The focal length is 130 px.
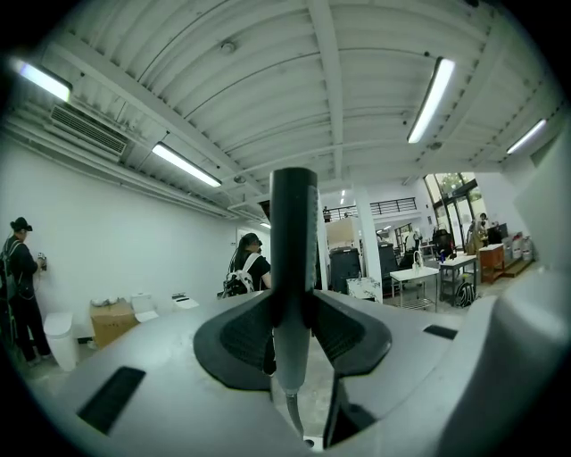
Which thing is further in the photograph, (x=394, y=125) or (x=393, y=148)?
(x=393, y=148)

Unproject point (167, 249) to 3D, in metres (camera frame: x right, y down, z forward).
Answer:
(-2.447, 0.453, 2.147)

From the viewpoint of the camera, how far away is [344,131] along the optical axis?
5.242 ft

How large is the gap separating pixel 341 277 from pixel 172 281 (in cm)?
341.3

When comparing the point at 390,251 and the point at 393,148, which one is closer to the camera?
the point at 393,148

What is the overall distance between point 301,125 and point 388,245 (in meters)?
2.62

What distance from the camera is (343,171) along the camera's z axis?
8.403 ft

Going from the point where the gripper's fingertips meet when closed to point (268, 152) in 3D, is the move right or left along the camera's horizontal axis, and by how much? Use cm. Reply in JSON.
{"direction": "left", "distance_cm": 32.8}

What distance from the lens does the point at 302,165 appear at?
2399mm

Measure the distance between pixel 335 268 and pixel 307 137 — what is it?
93.18 inches

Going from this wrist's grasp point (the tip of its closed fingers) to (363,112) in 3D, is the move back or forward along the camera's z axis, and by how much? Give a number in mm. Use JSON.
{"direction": "forward", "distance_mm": 1134}

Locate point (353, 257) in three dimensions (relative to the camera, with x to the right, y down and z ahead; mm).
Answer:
(1278, 605, 2483)

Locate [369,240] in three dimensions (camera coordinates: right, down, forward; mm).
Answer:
(1427, 241, 2172)

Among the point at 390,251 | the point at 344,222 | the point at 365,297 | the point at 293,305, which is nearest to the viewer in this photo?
the point at 293,305

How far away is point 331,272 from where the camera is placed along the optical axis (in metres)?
2.77

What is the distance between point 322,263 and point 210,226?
9.863 ft

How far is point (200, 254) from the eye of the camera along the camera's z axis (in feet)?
9.61

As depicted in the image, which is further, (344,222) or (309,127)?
(344,222)

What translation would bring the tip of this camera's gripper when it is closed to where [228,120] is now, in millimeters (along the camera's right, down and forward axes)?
(-740, -1356, 1194)

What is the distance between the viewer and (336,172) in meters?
2.35

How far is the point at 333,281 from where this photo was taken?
100.71 inches

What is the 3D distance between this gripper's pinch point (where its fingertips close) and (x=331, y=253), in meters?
2.75

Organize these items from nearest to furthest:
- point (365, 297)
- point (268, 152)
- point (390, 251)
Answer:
point (365, 297)
point (268, 152)
point (390, 251)

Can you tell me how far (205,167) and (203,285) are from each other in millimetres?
2687

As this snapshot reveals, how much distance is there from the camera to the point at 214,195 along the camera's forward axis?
313.3cm

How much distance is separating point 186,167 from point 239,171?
88.8cm

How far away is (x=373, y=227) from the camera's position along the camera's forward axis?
7.208 ft
